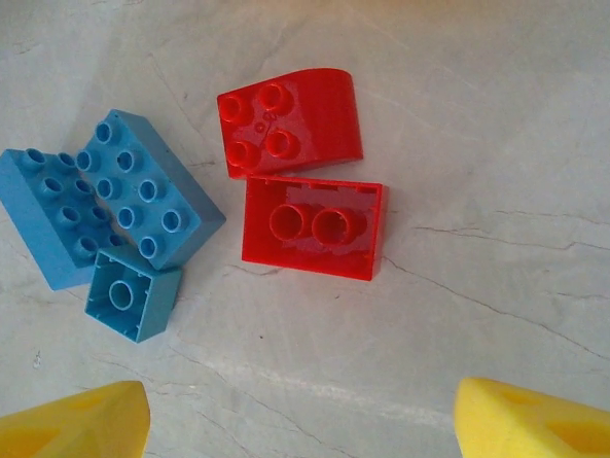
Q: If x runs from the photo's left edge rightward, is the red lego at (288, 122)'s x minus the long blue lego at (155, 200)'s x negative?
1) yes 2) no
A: 2
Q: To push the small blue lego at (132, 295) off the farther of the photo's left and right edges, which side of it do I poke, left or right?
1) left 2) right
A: 1
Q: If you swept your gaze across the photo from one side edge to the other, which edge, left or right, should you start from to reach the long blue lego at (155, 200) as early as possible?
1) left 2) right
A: 1
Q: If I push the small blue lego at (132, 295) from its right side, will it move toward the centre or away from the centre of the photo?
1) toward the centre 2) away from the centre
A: 2
